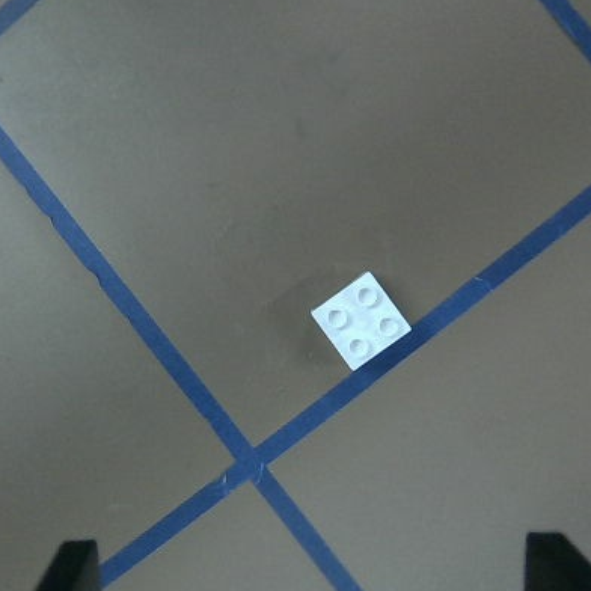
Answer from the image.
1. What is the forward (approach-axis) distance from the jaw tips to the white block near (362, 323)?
approximately 159 mm
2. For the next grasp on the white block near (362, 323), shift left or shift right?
right
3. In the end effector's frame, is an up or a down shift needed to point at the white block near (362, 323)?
up
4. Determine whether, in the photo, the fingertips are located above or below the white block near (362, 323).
below
